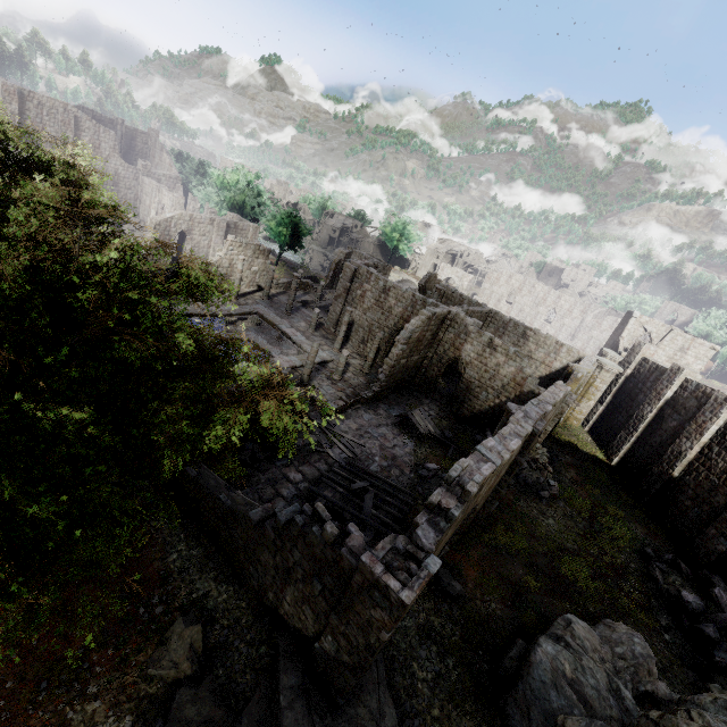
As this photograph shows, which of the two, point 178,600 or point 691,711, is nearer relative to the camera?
point 691,711

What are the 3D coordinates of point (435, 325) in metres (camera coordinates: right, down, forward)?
(5.28, -2.79, 26.62)

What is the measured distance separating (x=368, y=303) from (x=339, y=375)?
8.48m

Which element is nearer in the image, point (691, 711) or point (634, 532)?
point (691, 711)

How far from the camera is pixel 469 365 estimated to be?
2694 centimetres

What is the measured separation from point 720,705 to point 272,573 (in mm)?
13431

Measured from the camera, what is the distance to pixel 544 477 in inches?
884

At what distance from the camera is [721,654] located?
1416 centimetres

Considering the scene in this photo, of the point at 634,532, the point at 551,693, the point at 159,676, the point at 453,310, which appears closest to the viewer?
the point at 159,676

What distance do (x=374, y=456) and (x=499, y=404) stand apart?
10987 millimetres

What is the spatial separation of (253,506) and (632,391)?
3008 cm

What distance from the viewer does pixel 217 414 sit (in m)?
6.36

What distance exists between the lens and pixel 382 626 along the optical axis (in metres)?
7.99

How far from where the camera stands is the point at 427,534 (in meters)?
8.66

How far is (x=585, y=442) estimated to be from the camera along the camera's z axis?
97.5ft

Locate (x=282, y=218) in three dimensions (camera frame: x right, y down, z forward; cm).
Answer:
(-1195, -2130, 5347)

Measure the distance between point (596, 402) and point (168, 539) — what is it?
1314 inches

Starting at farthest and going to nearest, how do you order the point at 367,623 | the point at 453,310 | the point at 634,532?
the point at 453,310
the point at 634,532
the point at 367,623

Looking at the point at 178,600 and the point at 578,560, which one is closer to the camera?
the point at 178,600

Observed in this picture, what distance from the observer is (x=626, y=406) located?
94.5 ft

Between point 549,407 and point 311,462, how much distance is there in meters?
11.4

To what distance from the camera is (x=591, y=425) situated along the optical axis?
31.9m

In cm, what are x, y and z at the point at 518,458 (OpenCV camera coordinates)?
(650, 397, 1523)
